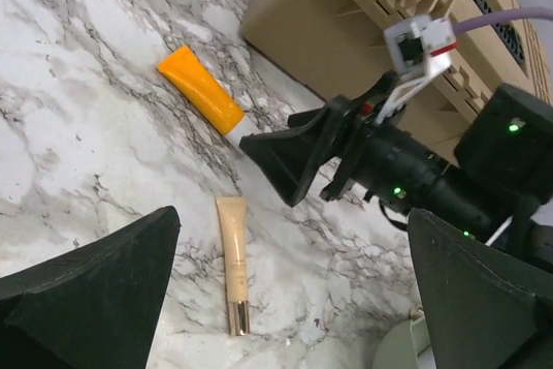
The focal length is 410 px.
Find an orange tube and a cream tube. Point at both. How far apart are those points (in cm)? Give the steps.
Orange tube: pixel (182, 68), depth ≈ 38.6 cm
Cream tube: pixel (230, 206), depth ≈ 39.5 cm
Difference in the image plane ≈ 13.9 cm
Depth difference = 39.5 - 38.6 = 0.9 cm
Straight-line distance = √(difference in the image plane² + depth difference²) = √(13.9² + 0.9²) = 13.9 cm
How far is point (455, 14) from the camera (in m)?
0.387
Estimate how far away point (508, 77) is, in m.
0.450
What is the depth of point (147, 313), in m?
0.121
